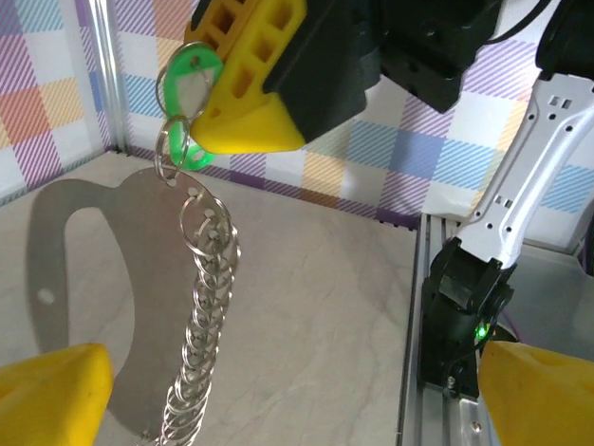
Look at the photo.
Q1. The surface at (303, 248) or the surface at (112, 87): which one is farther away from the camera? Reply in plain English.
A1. I think the surface at (112, 87).

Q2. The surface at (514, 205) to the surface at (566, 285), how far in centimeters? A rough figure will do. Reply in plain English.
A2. Approximately 35 centimetres.

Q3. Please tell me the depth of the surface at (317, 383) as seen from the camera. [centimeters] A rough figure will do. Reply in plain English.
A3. About 43 centimetres from the camera.

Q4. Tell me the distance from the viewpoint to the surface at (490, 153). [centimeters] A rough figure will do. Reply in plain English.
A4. Its depth is about 69 centimetres.

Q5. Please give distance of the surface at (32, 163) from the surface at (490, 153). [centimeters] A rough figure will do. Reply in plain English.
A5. Around 87 centimetres.

